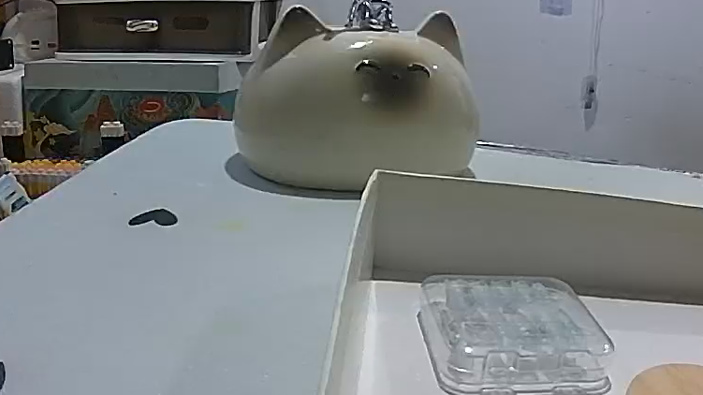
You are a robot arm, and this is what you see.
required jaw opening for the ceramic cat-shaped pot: 11cm.
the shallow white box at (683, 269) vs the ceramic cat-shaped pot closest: The shallow white box.
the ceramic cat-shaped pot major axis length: 17cm.
